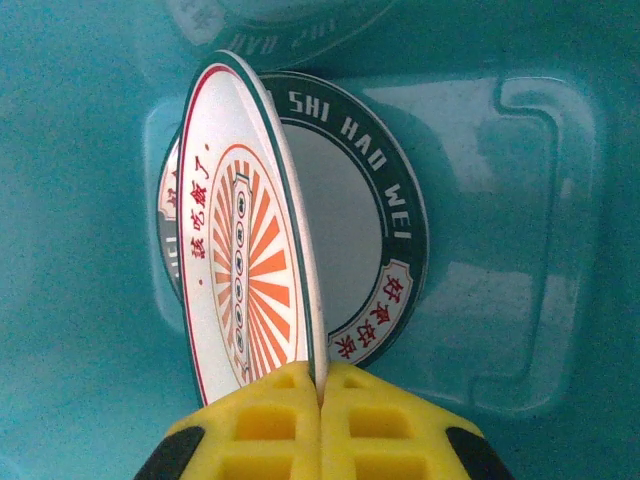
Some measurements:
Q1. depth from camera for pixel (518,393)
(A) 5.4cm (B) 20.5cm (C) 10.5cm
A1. B

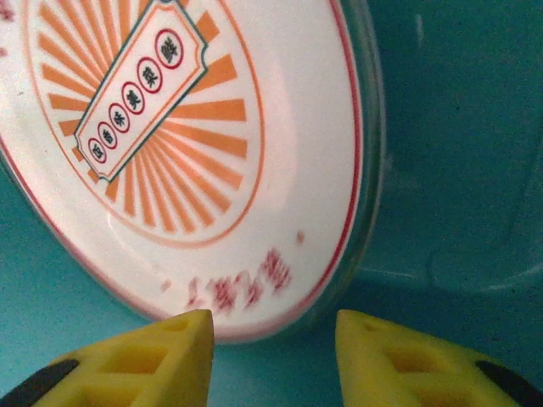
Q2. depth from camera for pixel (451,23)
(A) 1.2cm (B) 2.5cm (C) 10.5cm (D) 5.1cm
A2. C

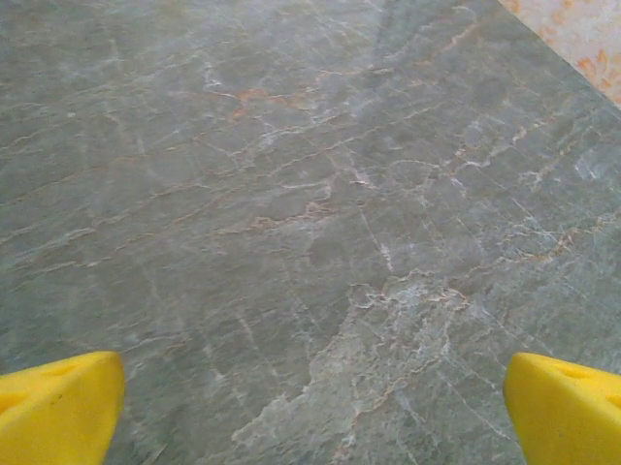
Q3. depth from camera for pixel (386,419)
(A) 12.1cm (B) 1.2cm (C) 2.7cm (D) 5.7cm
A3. A

